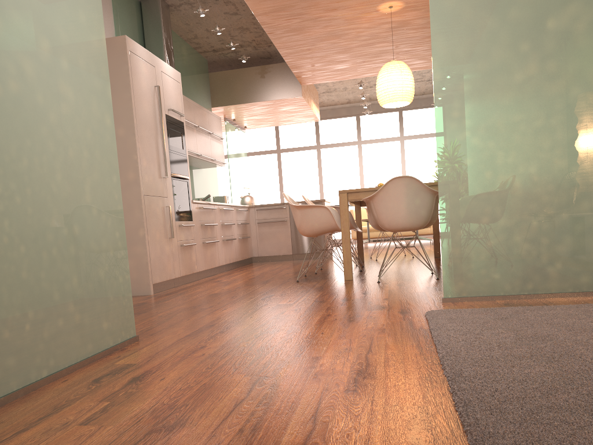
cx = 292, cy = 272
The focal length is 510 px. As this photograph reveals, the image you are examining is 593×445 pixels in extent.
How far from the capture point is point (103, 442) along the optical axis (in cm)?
133

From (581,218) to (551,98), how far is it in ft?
2.26

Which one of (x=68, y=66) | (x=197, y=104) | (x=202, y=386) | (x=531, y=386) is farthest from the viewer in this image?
(x=197, y=104)

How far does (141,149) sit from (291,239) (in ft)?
11.8

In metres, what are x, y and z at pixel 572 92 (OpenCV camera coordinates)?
(1.55, -1.00, 2.83)

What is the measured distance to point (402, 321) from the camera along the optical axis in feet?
8.51

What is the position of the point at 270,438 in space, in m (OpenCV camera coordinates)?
(-0.06, 0.42, 1.27)

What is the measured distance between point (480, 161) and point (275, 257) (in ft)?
17.1

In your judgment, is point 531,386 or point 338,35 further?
point 338,35

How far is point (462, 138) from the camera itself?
2965 millimetres

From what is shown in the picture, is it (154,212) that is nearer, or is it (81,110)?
(81,110)

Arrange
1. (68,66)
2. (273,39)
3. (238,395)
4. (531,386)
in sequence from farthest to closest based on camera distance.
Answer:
(273,39) → (68,66) → (238,395) → (531,386)

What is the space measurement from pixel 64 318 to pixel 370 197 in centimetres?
285

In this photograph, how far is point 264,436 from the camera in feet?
4.24

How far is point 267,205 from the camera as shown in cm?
790

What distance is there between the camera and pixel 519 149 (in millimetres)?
2915

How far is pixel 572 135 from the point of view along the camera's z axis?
2.86 metres

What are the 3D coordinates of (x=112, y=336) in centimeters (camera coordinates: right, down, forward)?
(-84, 30, 239)

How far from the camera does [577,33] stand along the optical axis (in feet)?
9.19

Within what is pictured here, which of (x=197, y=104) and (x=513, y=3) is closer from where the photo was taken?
(x=513, y=3)

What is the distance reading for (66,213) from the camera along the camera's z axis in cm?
211

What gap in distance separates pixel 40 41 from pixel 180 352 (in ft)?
4.54

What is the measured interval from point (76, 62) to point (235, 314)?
1.64 meters
